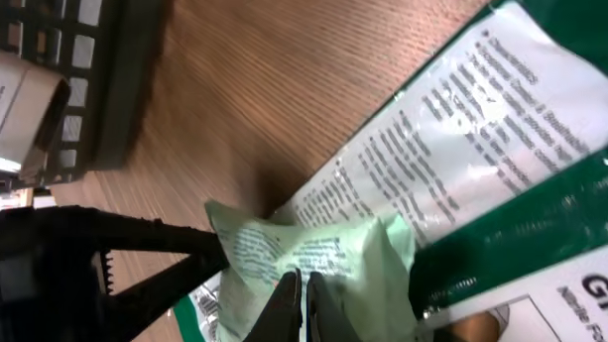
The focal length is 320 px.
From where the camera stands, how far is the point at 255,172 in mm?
190

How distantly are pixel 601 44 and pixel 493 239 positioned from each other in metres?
0.06

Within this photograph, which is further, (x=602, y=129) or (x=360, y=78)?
(x=360, y=78)

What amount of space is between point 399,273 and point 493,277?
0.096 ft

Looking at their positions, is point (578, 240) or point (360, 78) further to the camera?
point (360, 78)

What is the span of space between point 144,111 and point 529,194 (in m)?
0.31

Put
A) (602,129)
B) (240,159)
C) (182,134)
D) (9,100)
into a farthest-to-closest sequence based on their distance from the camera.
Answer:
(182,134) > (240,159) > (9,100) > (602,129)

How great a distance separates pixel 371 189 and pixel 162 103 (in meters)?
0.22

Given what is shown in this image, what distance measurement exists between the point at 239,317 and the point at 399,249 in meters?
0.10

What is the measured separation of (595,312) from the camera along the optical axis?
8.8cm

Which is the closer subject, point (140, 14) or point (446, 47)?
point (446, 47)

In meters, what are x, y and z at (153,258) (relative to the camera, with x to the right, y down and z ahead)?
(-0.139, 0.081, 0.296)

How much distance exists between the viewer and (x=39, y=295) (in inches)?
4.63

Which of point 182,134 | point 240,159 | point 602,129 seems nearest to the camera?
point 602,129

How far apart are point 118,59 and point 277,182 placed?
210 millimetres

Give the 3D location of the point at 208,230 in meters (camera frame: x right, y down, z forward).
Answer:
(-0.067, 0.042, 0.226)

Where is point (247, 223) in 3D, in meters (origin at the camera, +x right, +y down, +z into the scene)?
(-0.026, 0.024, 0.150)

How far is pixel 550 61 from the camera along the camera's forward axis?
9.1 cm

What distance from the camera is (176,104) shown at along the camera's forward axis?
0.26 meters

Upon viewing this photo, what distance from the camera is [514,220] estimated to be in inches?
3.90

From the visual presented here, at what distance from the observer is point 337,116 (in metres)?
0.15

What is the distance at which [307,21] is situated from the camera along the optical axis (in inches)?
6.33

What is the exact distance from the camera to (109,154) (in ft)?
1.08
